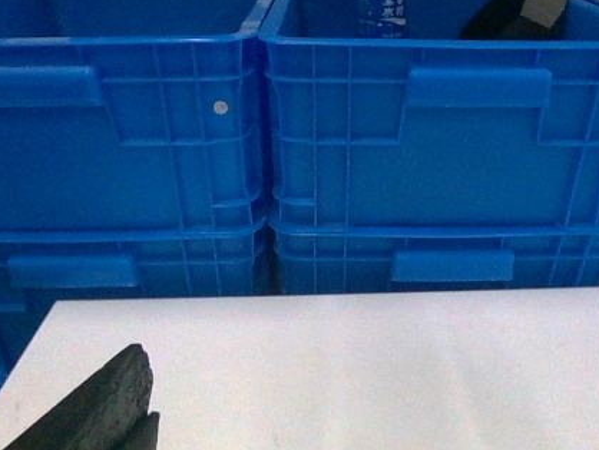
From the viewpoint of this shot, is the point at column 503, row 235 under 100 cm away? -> Yes
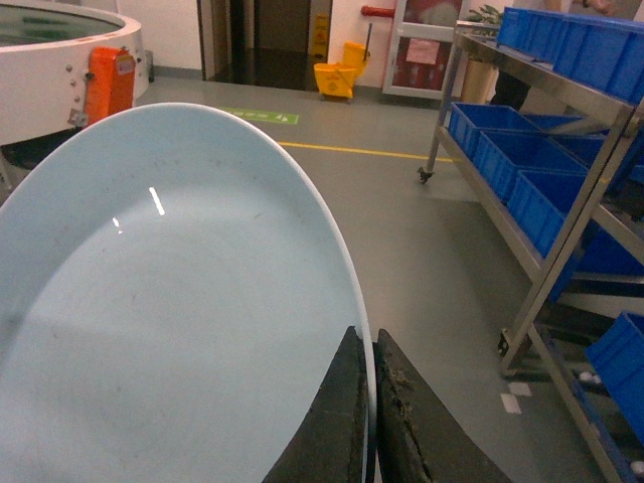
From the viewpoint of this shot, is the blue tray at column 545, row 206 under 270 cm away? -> Yes
